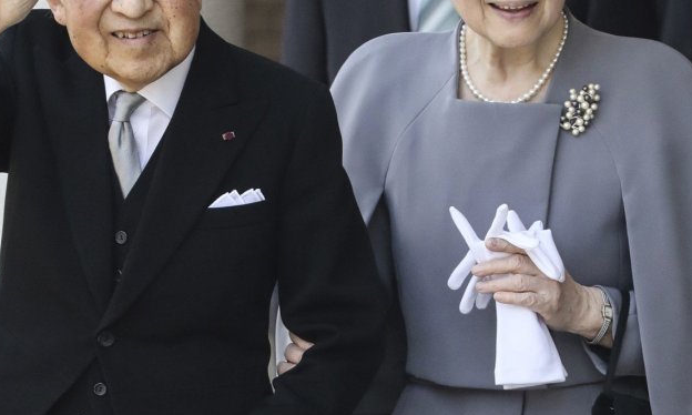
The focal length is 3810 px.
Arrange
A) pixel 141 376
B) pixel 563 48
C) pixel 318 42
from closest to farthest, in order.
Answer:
pixel 141 376, pixel 563 48, pixel 318 42

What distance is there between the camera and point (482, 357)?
20.1 ft

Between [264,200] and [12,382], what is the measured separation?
17.2 inches

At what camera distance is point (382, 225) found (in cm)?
625

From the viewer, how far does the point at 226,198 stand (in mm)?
5350

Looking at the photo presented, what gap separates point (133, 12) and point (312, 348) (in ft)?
1.81

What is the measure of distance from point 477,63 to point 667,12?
3559 mm

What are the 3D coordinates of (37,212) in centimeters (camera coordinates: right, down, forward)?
(-43, 1, 534)

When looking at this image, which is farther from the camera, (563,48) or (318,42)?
(318,42)

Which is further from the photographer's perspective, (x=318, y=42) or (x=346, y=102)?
(x=318, y=42)

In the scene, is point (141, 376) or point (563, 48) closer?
point (141, 376)

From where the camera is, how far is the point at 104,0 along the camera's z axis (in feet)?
17.2

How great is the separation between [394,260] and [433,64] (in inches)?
14.9

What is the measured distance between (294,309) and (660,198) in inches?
31.3

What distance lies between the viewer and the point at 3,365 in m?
5.32

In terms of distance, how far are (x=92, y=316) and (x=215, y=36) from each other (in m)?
0.56

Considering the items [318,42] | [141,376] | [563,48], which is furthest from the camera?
[318,42]

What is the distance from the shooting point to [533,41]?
606cm

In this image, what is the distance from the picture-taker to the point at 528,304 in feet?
18.9

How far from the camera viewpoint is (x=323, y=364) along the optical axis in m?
5.35

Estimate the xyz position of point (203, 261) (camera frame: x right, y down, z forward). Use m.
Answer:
(-0.20, 0.07, 5.30)

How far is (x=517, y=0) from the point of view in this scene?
5981 mm

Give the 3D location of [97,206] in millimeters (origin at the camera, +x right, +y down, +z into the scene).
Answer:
(-347, -1, 5309)
